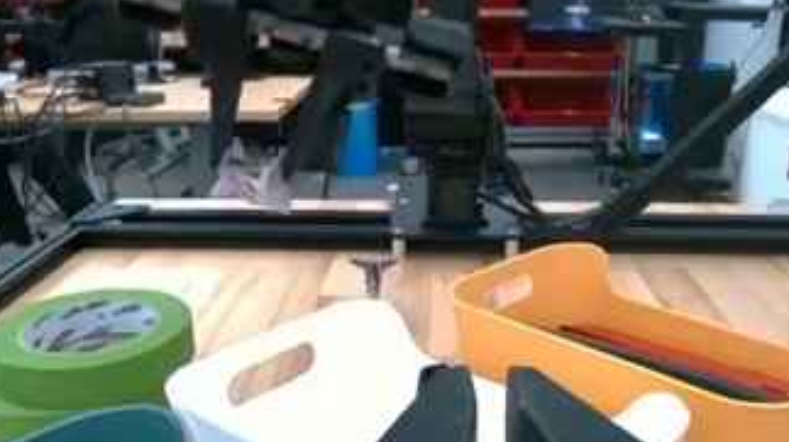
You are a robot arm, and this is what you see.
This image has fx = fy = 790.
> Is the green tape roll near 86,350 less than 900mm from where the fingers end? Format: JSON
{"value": true}
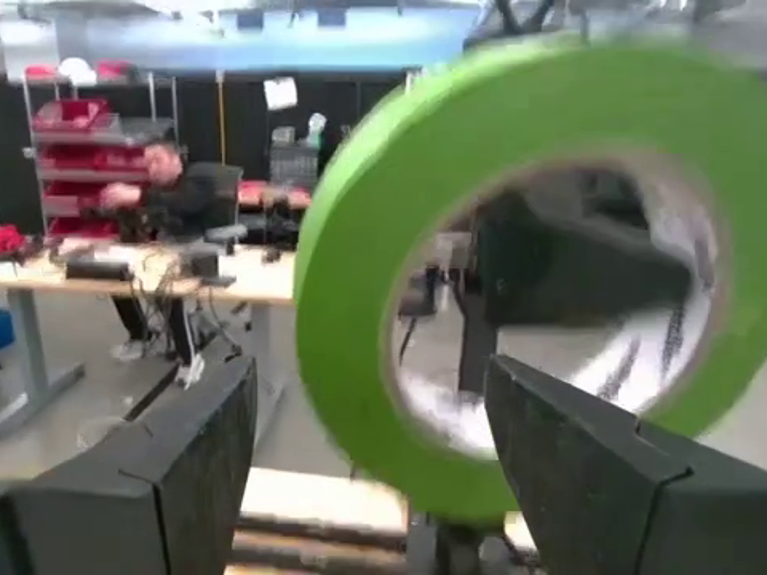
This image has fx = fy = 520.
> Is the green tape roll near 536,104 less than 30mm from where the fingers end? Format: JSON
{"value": false}
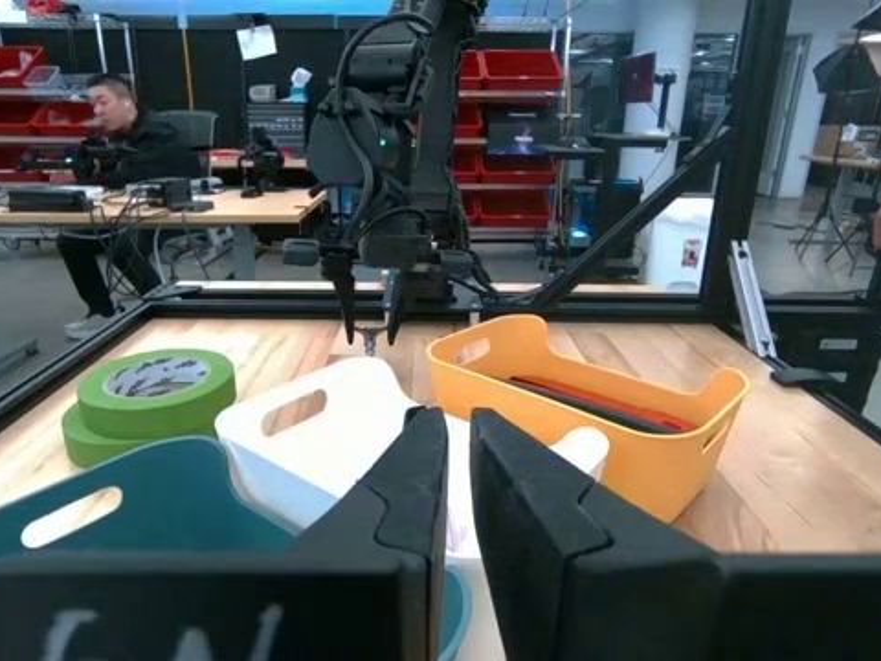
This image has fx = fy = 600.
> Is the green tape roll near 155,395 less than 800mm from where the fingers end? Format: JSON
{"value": true}
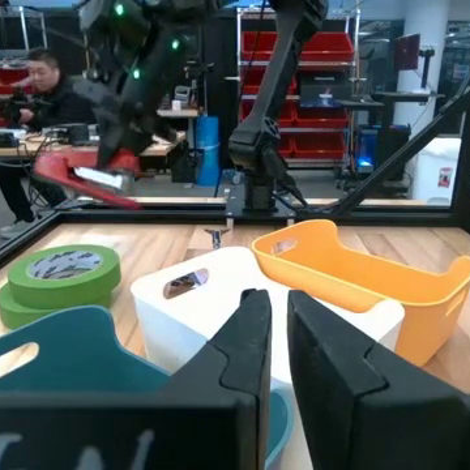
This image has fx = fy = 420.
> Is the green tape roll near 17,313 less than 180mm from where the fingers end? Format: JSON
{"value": false}
